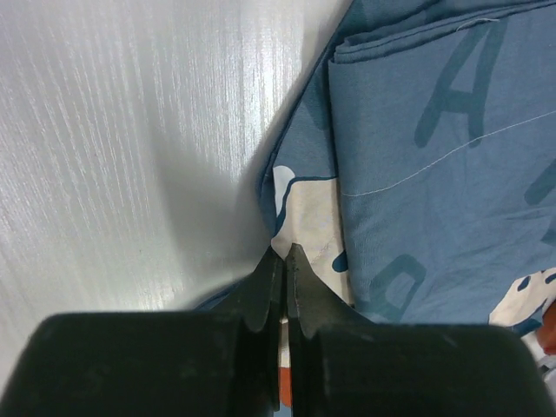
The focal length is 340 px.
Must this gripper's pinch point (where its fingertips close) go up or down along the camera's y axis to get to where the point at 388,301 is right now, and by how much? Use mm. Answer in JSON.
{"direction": "down", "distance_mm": 28}

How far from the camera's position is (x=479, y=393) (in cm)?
2.9

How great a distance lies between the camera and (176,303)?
0.132 m

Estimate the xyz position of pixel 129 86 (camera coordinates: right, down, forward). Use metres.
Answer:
(-0.040, -0.032, 0.087)

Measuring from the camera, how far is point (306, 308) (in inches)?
3.12

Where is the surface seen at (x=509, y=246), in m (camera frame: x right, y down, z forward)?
(0.150, 0.025, 0.222)

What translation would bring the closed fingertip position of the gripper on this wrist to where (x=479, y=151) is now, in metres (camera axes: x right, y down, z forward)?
(0.093, -0.047, 0.011)

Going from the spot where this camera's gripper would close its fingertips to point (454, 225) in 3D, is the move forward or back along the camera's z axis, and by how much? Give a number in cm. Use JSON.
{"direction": "forward", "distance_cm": 3.2}

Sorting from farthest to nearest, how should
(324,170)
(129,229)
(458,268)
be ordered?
(458,268) → (324,170) → (129,229)

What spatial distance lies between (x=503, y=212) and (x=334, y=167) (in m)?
0.133

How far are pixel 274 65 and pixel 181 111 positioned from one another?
31 millimetres

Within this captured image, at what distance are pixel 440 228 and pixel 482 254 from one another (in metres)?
0.063

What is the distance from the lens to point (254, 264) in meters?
0.140

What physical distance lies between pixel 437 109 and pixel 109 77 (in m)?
0.116

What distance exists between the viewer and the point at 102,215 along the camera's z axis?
0.101m

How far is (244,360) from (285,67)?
0.286 feet

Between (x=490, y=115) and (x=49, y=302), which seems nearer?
(x=49, y=302)

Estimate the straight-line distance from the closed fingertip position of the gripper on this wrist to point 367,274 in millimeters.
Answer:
40

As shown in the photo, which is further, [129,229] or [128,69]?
[129,229]

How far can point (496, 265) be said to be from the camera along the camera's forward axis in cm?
22.5

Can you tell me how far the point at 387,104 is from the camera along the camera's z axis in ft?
0.391

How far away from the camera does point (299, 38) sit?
101 millimetres

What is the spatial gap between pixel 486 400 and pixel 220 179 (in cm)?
9.6

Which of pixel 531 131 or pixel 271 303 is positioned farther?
pixel 531 131

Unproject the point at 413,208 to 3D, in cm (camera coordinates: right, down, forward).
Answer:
(5.9, 0.0, 15.3)

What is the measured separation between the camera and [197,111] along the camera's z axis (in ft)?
0.323

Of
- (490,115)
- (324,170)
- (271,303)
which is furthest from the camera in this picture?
(490,115)
